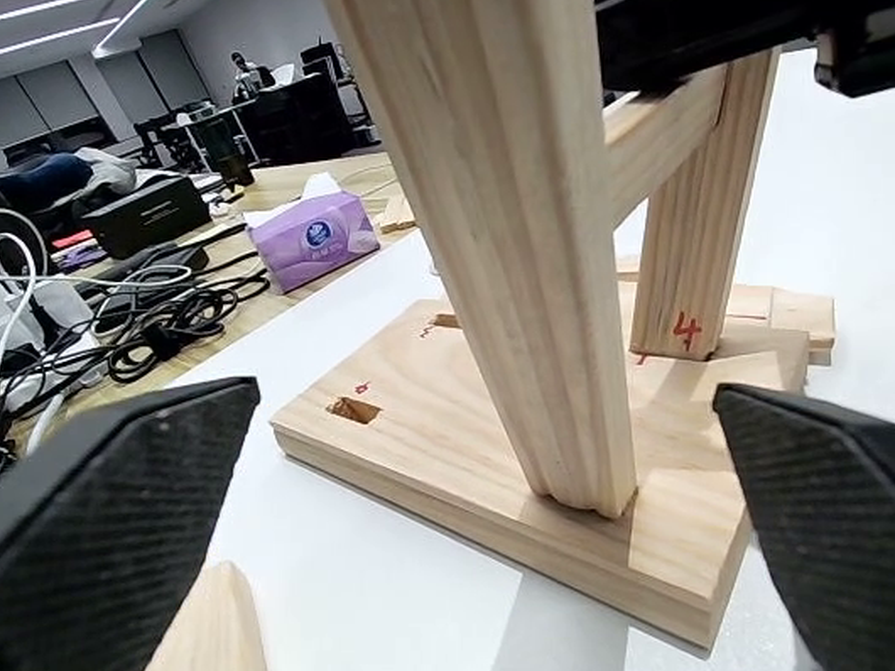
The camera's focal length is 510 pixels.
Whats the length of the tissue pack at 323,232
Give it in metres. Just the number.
0.115

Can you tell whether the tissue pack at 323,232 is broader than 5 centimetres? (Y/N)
Y

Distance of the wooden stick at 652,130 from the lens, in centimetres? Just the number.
11.8

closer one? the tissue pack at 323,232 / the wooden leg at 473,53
wooden leg

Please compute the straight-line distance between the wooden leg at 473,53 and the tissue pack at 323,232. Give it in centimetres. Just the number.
49.9

